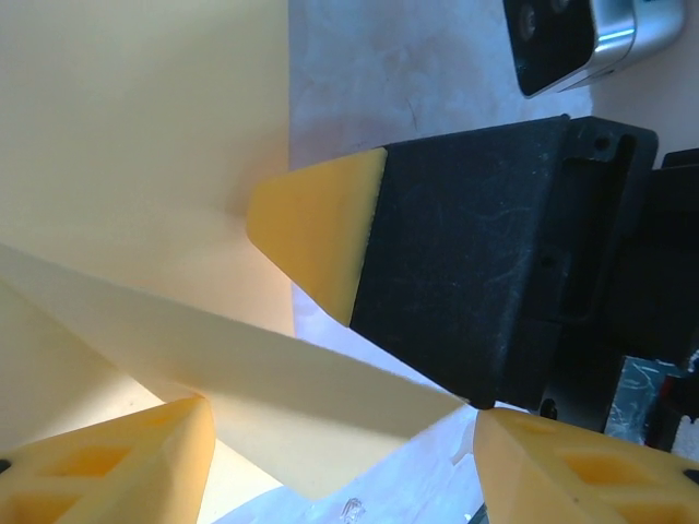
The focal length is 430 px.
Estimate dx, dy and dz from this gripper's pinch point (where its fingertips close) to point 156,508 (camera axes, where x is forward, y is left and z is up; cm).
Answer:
(-2.6, 3.0, -0.5)

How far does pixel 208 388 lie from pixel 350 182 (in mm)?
53

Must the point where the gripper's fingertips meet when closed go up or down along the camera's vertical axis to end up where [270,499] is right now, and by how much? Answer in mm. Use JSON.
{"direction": "down", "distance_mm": 46}

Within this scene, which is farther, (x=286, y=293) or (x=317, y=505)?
(x=317, y=505)

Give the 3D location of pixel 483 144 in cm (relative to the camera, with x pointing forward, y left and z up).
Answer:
(7.7, -2.5, 2.2)

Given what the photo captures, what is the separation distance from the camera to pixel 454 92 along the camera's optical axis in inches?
7.11

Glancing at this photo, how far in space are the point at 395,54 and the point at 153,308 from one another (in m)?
0.118

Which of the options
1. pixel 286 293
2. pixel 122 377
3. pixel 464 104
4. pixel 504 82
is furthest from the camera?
pixel 504 82

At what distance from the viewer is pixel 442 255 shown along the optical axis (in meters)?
0.081

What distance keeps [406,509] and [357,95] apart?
0.668ft

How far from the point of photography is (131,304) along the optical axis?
92mm

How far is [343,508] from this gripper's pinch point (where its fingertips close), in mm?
111

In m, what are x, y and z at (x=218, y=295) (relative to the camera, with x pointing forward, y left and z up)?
(0.118, 0.034, -0.008)

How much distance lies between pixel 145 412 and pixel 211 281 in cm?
4.1

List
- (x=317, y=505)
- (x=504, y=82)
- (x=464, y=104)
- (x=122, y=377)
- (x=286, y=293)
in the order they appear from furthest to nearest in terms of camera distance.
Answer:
(x=504, y=82), (x=464, y=104), (x=317, y=505), (x=286, y=293), (x=122, y=377)

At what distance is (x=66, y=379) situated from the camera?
0.307 feet

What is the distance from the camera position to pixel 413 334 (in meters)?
0.084

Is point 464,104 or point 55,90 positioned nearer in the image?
point 55,90

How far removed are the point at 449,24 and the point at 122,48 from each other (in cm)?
12.9

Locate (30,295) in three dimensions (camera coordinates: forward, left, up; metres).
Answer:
(0.086, 0.063, -0.006)

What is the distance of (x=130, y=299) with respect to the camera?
9.3cm

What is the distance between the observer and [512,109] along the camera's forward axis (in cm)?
22.3

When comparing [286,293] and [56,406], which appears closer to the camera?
[56,406]

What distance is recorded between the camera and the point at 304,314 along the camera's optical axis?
143 mm

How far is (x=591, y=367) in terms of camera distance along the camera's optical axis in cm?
8.6

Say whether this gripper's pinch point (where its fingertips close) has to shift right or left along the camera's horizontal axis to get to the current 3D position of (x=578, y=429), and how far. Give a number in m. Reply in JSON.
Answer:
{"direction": "right", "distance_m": 0.041}

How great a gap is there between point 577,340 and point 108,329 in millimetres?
99
